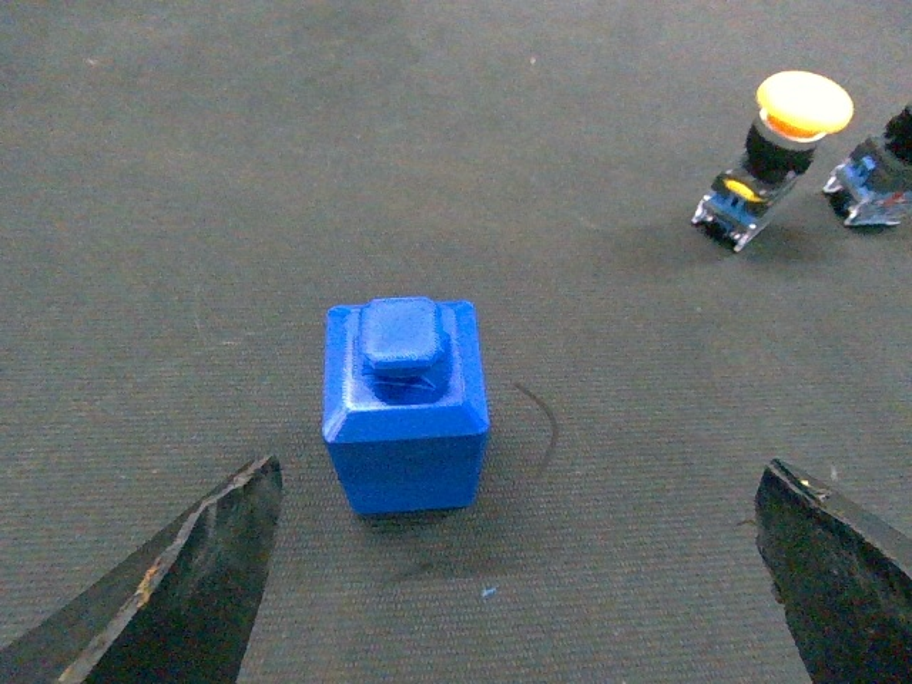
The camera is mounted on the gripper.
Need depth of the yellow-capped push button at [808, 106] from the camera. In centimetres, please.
24.6 centimetres

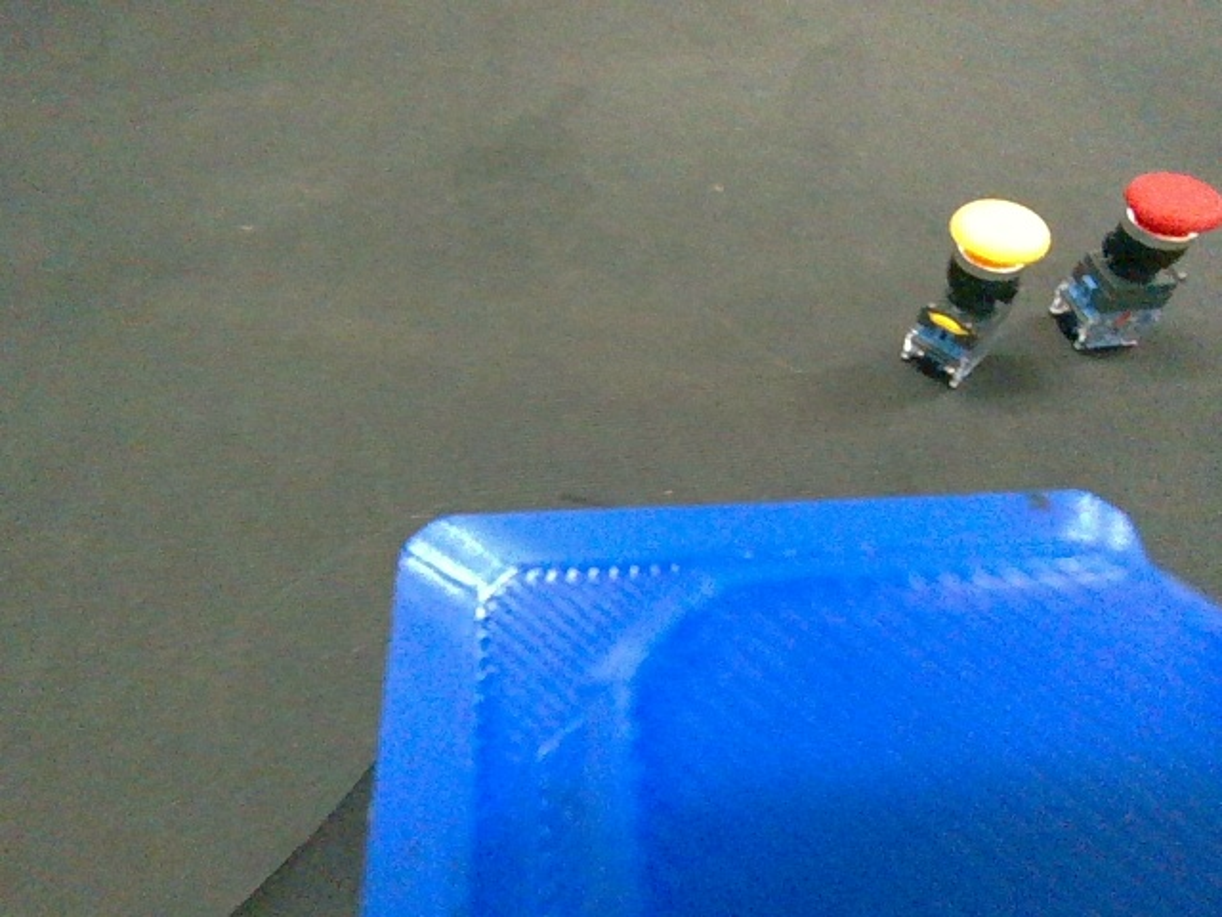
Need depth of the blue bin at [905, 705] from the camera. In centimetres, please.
6.2 centimetres

